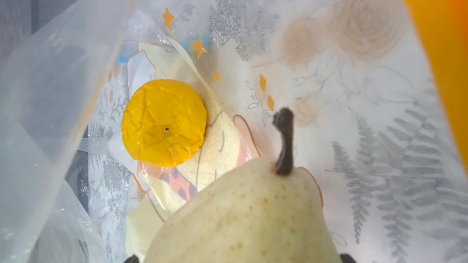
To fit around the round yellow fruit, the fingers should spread 72 mm.
